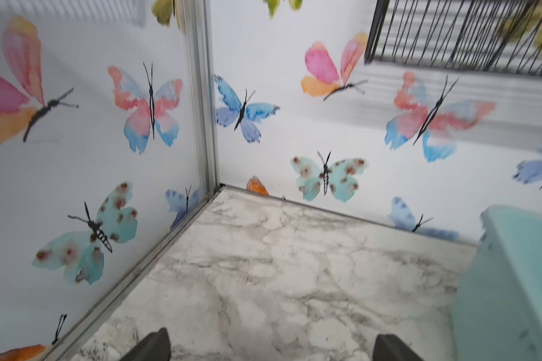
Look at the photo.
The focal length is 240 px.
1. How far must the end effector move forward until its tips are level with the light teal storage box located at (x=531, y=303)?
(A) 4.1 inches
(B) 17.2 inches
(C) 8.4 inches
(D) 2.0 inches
D
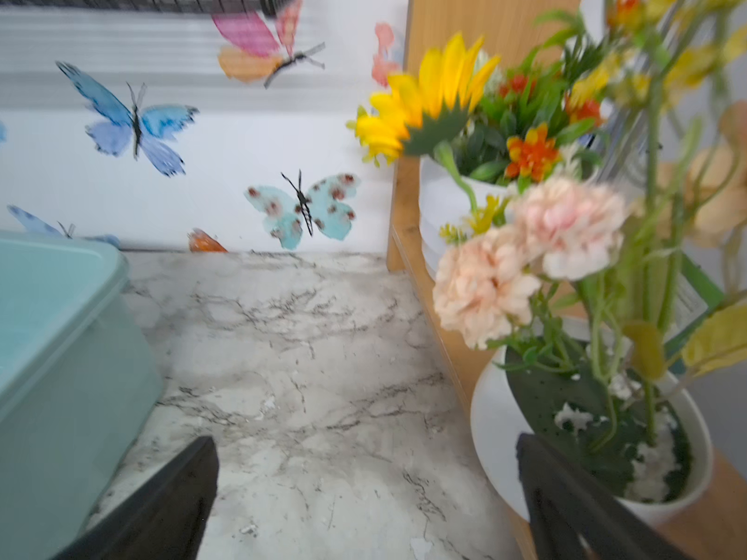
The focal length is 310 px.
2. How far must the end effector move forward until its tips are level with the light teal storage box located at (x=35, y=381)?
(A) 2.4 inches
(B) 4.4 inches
A
